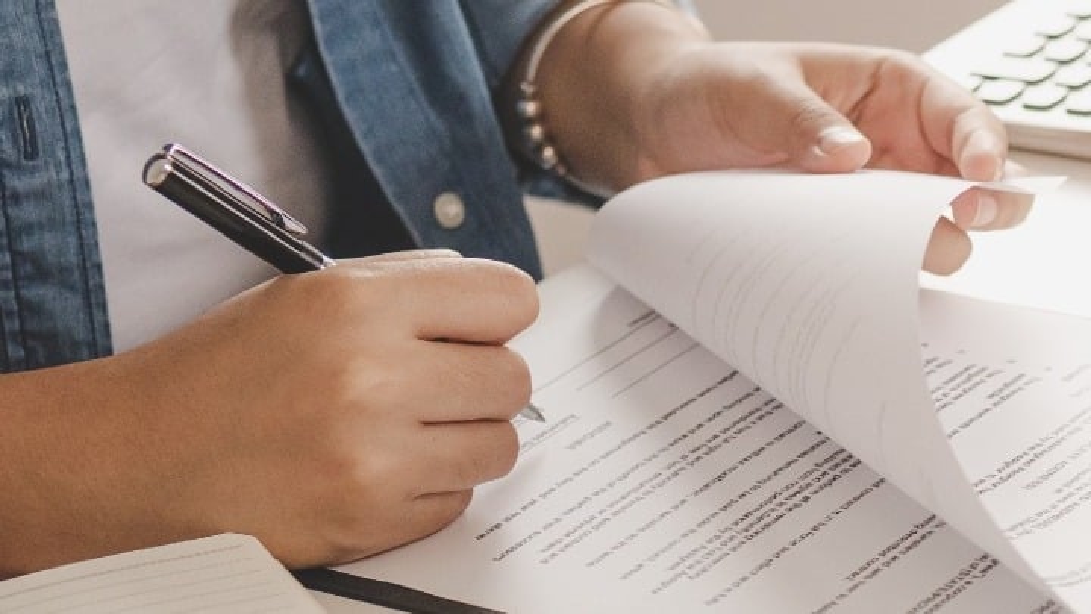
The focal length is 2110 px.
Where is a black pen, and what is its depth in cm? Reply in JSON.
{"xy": [241, 216], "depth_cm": 56.0}
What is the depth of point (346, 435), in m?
0.55
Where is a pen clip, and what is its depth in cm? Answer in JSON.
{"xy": [231, 188], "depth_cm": 56.1}
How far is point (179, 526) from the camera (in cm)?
55.6
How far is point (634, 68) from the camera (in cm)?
78.2
